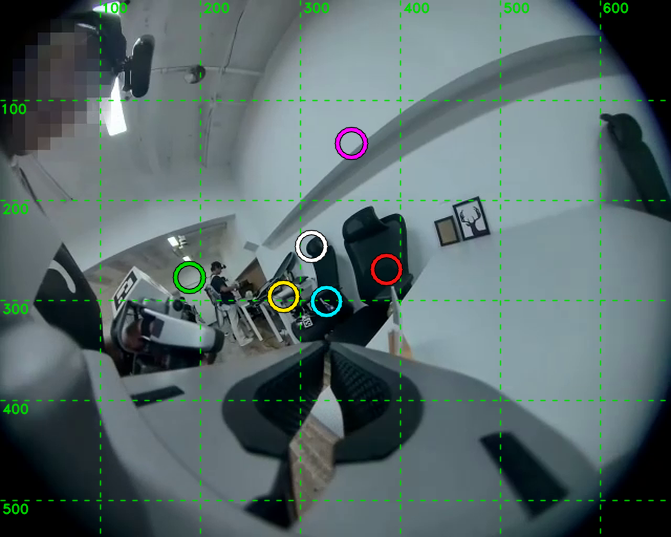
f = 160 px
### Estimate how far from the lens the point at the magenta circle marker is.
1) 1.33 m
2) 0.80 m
2

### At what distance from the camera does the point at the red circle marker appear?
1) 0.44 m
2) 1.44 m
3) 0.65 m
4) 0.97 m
4

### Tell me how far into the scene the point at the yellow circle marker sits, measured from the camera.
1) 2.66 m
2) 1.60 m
2

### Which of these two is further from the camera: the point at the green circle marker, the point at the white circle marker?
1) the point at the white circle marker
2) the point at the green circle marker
2

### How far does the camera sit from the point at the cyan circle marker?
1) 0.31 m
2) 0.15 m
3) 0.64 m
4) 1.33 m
4

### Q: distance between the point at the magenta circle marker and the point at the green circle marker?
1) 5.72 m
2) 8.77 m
1

